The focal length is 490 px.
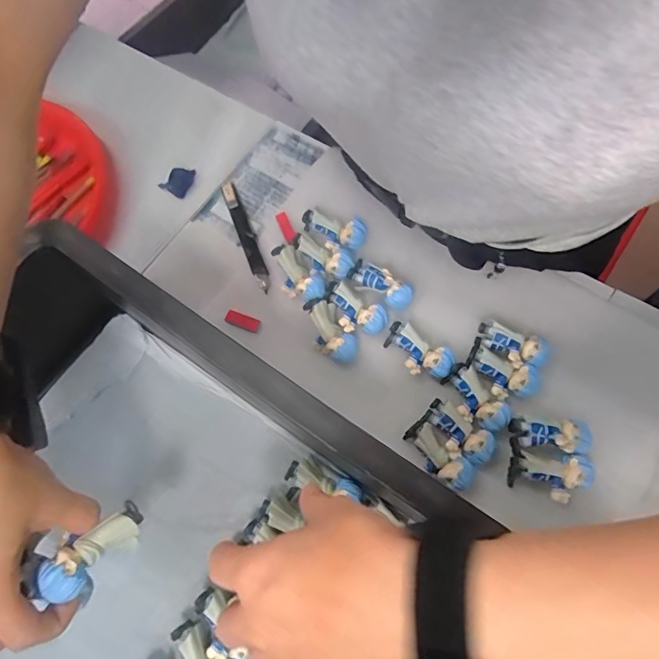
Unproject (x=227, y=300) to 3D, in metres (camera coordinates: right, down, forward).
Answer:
(-0.099, -0.028, 0.471)

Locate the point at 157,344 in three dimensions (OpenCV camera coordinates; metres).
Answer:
(-0.158, 0.014, 0.447)

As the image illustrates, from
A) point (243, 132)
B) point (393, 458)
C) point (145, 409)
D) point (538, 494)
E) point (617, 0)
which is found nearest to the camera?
point (617, 0)

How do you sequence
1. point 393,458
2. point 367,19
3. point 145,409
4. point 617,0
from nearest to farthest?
point 617,0, point 367,19, point 393,458, point 145,409

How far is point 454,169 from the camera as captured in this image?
0.867 ft

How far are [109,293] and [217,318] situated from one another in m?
0.100

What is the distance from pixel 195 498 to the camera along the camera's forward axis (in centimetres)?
40.7

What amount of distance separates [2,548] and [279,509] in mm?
181

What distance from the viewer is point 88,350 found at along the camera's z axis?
1.469ft

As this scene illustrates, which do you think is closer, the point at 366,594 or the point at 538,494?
the point at 366,594

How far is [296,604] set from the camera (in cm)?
18.7

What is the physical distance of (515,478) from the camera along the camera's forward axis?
15.61 inches

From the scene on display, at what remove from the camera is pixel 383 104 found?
0.244 m

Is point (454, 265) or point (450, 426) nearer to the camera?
point (450, 426)

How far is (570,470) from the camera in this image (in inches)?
14.96

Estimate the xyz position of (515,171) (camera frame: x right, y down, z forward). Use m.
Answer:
(0.088, -0.074, 0.229)

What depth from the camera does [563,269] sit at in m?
0.455

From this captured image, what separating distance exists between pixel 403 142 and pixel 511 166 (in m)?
0.064

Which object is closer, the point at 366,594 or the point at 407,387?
the point at 366,594

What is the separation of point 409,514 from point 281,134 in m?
0.417

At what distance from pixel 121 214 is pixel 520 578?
492 millimetres

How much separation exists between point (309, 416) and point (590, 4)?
9.63 inches

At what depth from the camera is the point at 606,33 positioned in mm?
172
